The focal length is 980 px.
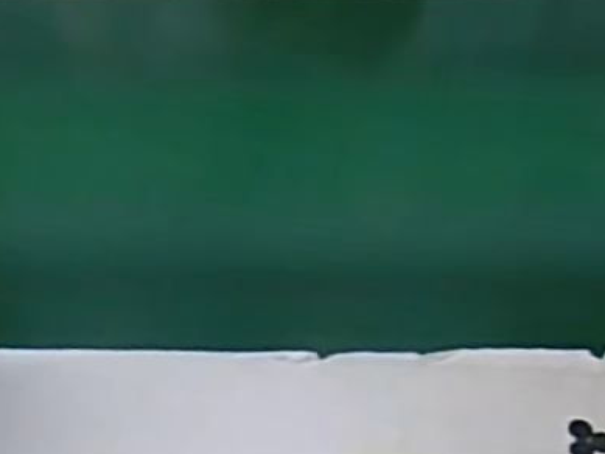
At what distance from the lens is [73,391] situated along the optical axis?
1.375 ft

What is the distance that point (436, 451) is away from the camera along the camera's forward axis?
15.83 inches

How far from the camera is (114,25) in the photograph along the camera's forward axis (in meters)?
1.244

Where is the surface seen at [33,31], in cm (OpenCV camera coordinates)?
(-34.5, -25.0, 122.6)

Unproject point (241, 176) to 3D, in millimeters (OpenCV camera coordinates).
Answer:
(-83, -69, 1307)

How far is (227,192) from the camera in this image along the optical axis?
1.315 m

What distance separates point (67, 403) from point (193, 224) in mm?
910

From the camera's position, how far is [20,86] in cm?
124.5

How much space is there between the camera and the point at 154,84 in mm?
1274

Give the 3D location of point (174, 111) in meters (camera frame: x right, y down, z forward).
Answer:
(-0.171, -0.155, 1.286)

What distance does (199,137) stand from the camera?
129.6 centimetres

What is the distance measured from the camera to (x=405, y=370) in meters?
0.426

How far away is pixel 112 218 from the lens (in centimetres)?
131.0

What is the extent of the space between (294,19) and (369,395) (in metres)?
0.895
